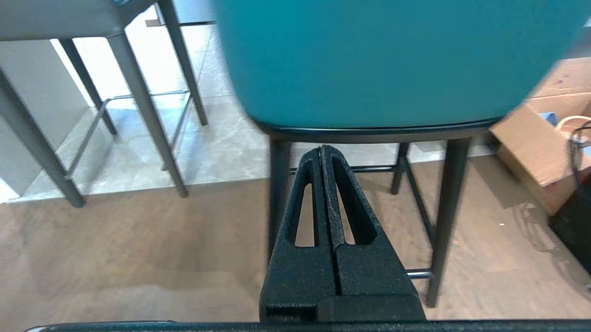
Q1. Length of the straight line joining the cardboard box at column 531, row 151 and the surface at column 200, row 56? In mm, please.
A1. The cardboard box at column 531, row 151 and the surface at column 200, row 56 sit about 1687 mm from each other.

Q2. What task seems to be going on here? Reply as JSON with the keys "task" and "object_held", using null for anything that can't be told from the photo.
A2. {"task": null, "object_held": null}

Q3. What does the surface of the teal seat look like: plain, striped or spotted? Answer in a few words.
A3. Plain, solid teal

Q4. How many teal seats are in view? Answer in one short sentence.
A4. There is one teal seat in view.

